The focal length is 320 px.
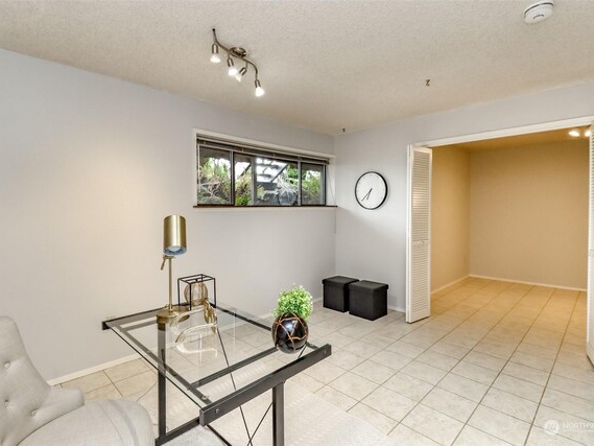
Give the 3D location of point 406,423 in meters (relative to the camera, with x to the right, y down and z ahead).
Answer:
(0.71, 1.30, 2.10)

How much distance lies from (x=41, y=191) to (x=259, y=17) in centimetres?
204

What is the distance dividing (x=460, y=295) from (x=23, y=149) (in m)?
5.75

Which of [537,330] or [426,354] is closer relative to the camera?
[426,354]

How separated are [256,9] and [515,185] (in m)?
5.93

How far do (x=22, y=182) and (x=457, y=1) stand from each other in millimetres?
3087

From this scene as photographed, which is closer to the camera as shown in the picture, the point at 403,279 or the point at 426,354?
the point at 426,354

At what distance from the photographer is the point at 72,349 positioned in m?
2.54

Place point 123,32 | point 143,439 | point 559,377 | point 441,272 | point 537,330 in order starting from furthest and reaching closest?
point 441,272, point 537,330, point 559,377, point 123,32, point 143,439

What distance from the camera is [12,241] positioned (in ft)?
7.40

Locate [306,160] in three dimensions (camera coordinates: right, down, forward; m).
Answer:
(0.13, -0.92, 4.67)

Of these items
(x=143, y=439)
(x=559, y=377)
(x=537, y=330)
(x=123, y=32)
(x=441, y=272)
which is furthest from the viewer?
(x=441, y=272)

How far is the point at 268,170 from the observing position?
163 inches

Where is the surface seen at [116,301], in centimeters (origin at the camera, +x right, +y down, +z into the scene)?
(-159, 69, 276)

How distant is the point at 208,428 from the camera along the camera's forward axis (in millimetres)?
2016

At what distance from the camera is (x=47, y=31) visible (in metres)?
1.99

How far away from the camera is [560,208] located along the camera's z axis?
554cm

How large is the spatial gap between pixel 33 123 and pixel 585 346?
5252 millimetres

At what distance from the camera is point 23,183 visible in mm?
2293

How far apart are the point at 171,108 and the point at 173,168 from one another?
59 centimetres

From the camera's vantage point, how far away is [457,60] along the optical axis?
2.48m

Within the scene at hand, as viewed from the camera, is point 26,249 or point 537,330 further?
point 537,330

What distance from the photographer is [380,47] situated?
2.26 m
